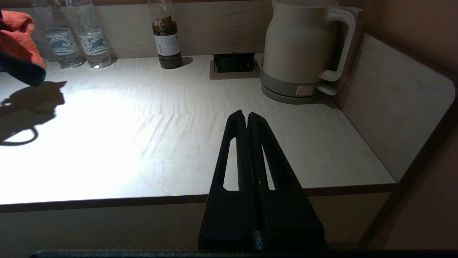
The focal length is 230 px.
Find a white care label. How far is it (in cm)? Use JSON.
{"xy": [167, 44], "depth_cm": 61.1}
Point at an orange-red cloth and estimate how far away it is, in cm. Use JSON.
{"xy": [21, 60], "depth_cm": 43.5}
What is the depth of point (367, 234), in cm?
39.7
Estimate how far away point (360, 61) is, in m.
0.398
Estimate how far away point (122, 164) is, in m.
0.367
